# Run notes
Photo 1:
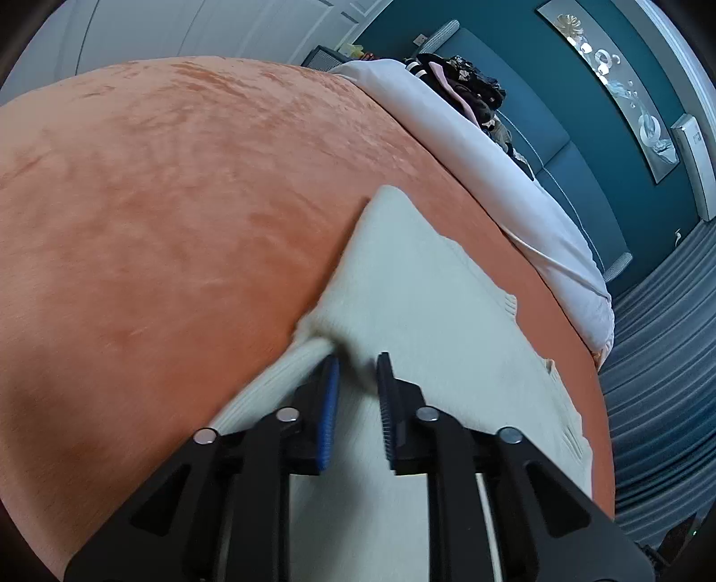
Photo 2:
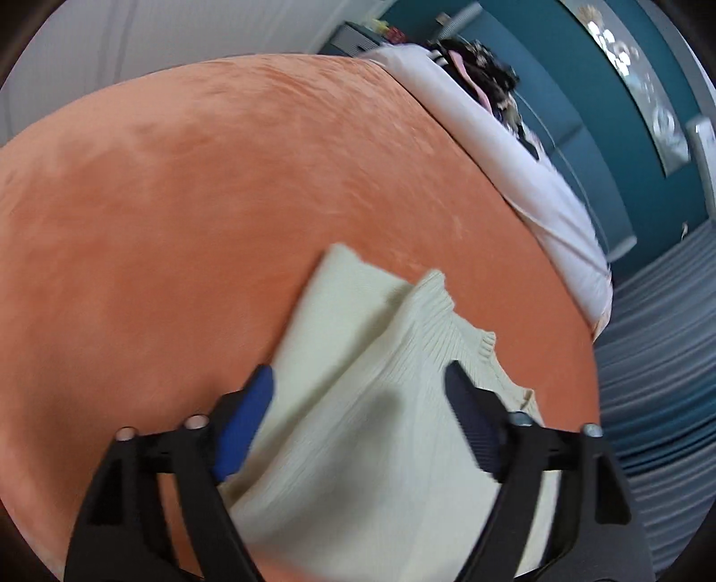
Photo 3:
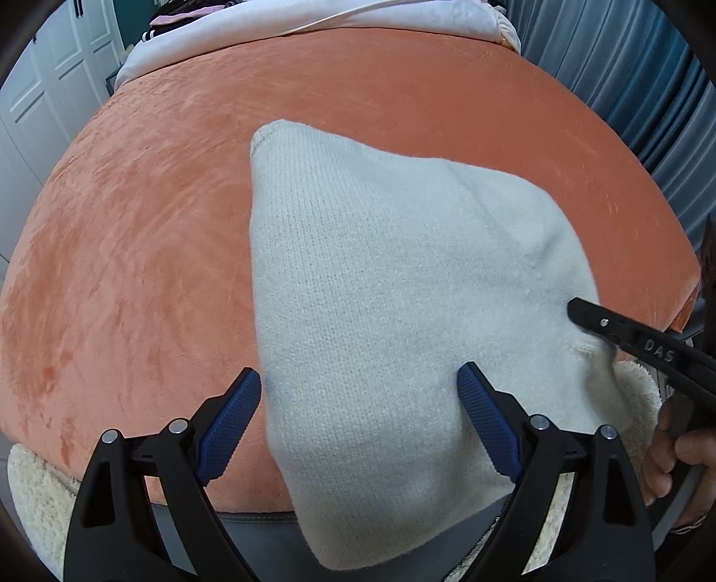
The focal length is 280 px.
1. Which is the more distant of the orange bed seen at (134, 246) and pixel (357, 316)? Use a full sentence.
Between the orange bed seen at (134, 246) and pixel (357, 316), the more distant from the lens is the orange bed seen at (134, 246).
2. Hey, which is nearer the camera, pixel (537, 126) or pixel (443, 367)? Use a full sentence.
Between pixel (537, 126) and pixel (443, 367), the lens is nearest to pixel (443, 367).
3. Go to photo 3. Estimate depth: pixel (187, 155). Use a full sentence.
The camera's distance to pixel (187, 155) comes out to 0.275 metres.
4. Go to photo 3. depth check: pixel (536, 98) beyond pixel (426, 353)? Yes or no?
yes
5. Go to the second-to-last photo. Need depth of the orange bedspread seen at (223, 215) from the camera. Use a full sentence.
The depth of the orange bedspread seen at (223, 215) is 0.185 metres.
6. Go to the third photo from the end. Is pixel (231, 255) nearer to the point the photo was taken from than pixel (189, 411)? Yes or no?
no
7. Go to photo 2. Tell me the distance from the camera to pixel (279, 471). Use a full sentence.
The estimated depth of pixel (279, 471) from the camera is 0.125 metres.
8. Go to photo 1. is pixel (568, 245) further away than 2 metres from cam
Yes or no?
no
